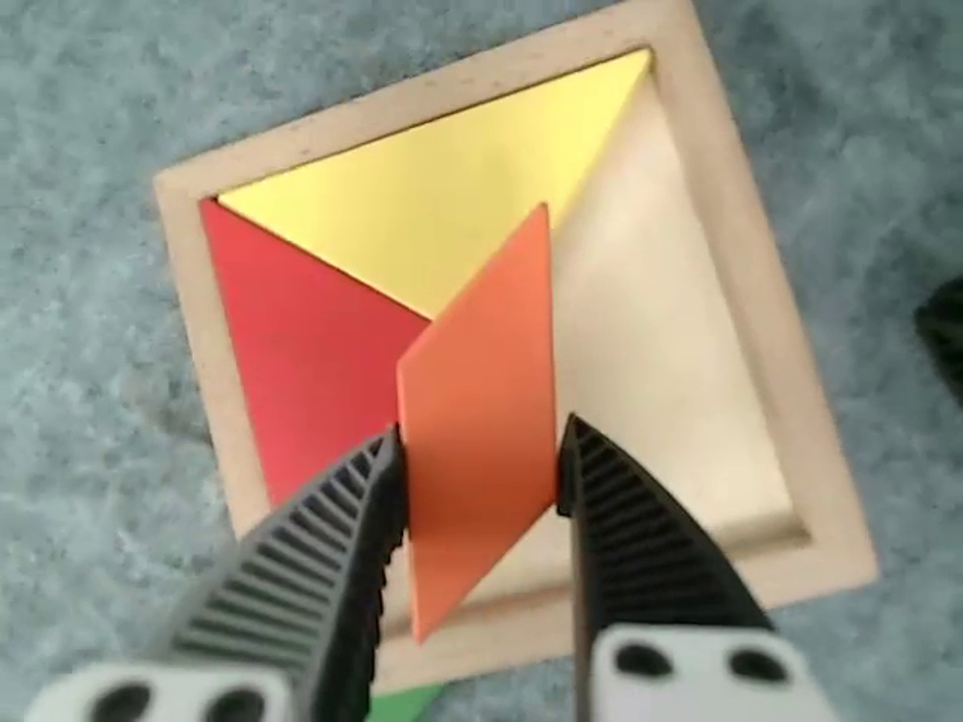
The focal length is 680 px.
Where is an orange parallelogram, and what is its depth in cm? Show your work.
Pixel: (474, 421)
Opposite edges: (399, 427), (555, 421)
Apparent size = sqrt((555 - 399)**2 + (427 - 421)**2) = 156 px
Actual size ~ 2.7 cm
Depth = focal length * actual size / apparent size = 680 * 2.7 / 156 = 11.8 cm
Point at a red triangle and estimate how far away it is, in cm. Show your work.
Pixel: (309, 361)
Opposite edges: (235, 353), (411, 311)
Apparent size = sqrt((411 - 235)**2 + (353 - 311)**2) = 181 px
Actual size ~ 4.1 cm
Depth = focal length * actual size / apparent size = 680 * 4.1 / 181 = 15.4 cm
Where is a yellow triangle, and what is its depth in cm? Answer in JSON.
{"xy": [407, 211], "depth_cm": 15.1}
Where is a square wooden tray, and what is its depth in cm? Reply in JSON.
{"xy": [452, 87], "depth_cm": 15.5}
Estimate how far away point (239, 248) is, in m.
0.15
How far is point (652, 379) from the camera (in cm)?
14.9
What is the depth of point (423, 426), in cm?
11.8
